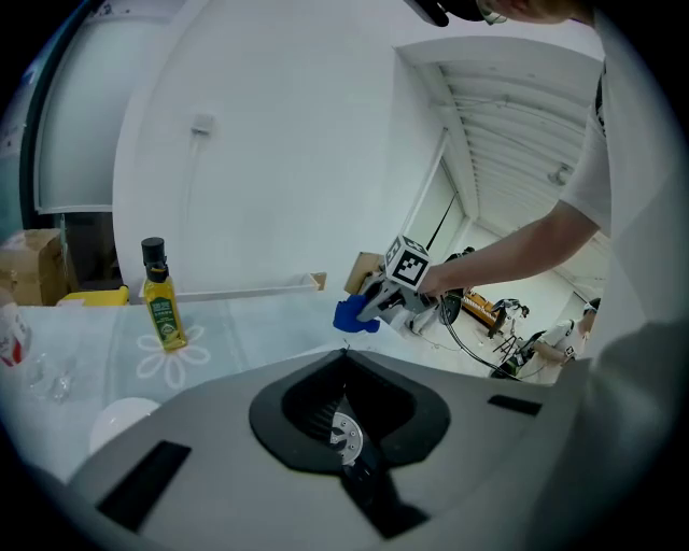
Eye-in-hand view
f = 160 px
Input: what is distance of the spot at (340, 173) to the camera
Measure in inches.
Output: 38 in, roughly.
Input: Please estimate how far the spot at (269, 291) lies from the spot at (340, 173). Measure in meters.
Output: It's about 0.87 m.
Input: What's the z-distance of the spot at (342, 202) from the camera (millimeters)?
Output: I'd say 1111 mm.
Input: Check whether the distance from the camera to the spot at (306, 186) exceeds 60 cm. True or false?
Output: true
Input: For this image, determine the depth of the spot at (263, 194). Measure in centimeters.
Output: The depth is 76 cm.
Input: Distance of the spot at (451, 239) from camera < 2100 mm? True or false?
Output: false
